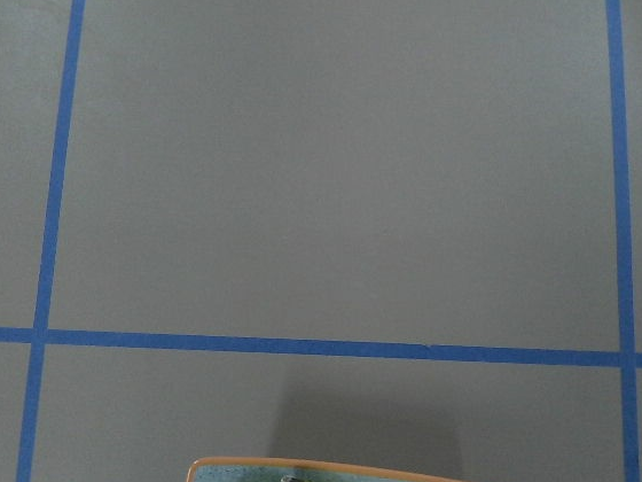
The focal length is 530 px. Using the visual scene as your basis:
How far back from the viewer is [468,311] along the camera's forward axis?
0.366m

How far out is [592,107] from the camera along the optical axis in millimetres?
385

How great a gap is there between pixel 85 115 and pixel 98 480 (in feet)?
0.855

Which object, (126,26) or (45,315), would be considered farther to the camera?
(126,26)

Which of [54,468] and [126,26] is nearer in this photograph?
[54,468]

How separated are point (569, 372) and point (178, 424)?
0.268 m

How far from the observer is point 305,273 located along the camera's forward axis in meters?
0.374

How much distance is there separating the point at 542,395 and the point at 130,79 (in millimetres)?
372

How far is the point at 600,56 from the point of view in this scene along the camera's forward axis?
39.1cm

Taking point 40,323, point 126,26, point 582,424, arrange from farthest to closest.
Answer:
point 126,26, point 40,323, point 582,424

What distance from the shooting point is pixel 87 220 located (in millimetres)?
387

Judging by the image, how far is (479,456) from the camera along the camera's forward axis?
1.150ft

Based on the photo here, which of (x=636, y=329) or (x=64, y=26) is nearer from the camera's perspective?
(x=636, y=329)

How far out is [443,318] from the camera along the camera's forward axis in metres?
0.366

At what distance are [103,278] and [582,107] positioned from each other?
1.199 feet

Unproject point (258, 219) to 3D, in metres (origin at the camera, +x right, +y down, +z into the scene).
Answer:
(-0.045, -0.015, 0.382)

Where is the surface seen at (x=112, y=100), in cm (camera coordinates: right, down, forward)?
(-15.5, -10.5, 40.1)

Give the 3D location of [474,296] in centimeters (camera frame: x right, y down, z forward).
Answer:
(10.6, 3.9, 36.7)

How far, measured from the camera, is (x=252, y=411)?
1.184 feet

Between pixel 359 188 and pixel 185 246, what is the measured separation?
13.1 centimetres

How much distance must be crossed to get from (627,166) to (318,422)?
282mm

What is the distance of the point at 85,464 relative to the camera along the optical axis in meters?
0.360

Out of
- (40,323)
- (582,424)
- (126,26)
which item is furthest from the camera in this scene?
(126,26)
